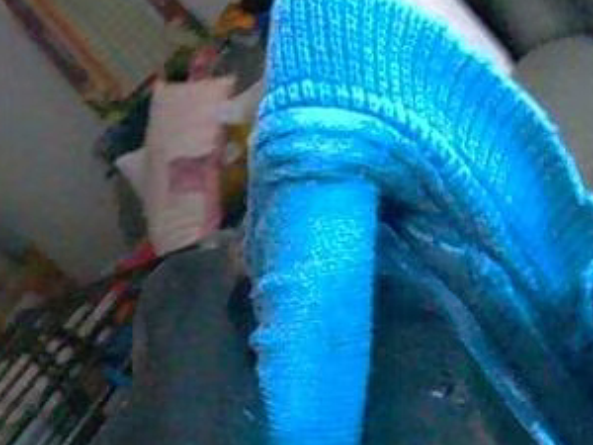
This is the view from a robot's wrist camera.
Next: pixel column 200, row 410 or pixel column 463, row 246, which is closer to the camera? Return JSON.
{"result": "pixel column 200, row 410"}
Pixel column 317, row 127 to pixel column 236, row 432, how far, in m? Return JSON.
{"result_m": 0.029}
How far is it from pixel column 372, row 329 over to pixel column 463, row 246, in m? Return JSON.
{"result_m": 0.014}
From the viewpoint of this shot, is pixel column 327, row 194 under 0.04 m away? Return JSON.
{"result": false}
